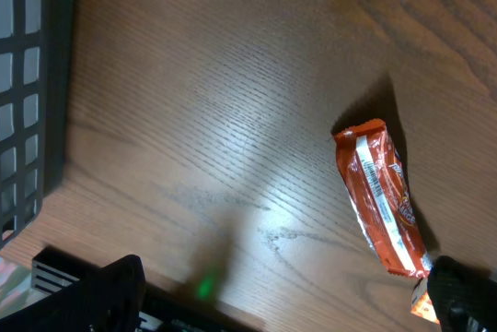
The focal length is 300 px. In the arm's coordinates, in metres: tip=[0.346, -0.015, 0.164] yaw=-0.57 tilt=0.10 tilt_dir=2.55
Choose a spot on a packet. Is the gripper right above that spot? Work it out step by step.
Packet: pixel (367, 157)
Where the gripper would land: (306, 115)
Offset right in the picture ≈ 0.050 m
Offset up in the picture ≈ -0.023 m
Picture right, in the arm's axes = (cos(yaw), sin(yaw)) = (cos(-0.57), sin(-0.57)) = (0.842, -0.540)
Picture up, in the arm's axes = (-sin(yaw), cos(yaw)) = (0.540, 0.842)
Move = offset right * picture right + offset up * picture up = 0.050 * (0.842, -0.540) + (-0.023) * (0.540, 0.842) = (0.030, -0.046) m
New position = tip + move = (0.346, -0.015) + (0.030, -0.046) = (0.376, -0.061) m
Distance to move = sqrt(0.030^2 + (-0.046)^2) = 0.055 m
Lined up (within 0.02 m)? 0.055 >= 0.02, so no
